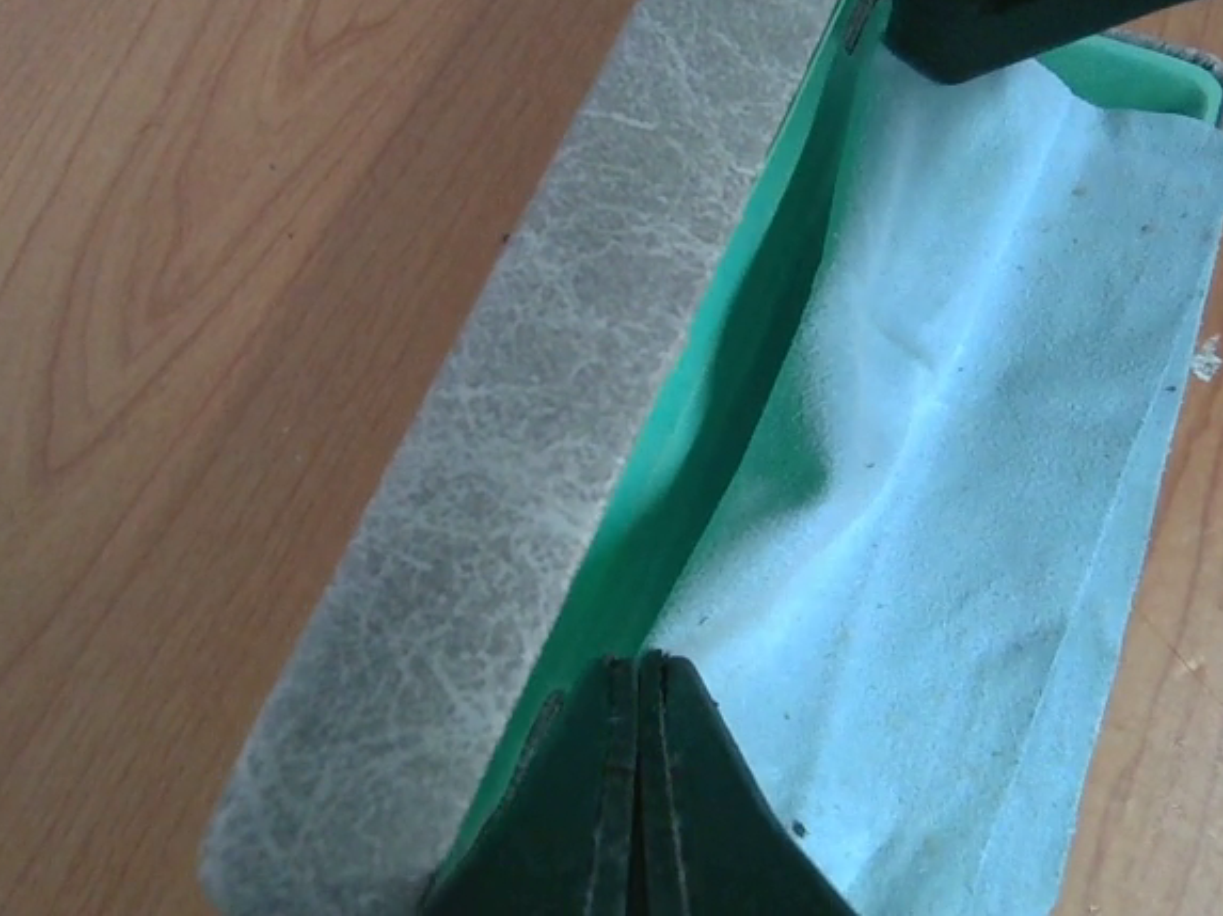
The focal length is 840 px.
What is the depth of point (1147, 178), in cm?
14.4
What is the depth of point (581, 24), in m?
0.177
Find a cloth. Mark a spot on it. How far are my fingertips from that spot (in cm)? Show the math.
Where the fingertips would meet: pixel (636, 712), depth ≈ 9.5 cm
Cloth: pixel (899, 605), depth ≈ 12.5 cm
Forward = object depth − fingertip depth = 12.5 − 9.5 = 3.0 cm
Right of the fingertips ≈ 4.0 cm
Down from the fingertips ≈ -0.5 cm
Total distance = √(forward² + right² + down²) = √(3.0² + 4.0² + (-0.5)²) = 5.0 cm
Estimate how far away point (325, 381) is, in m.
0.157
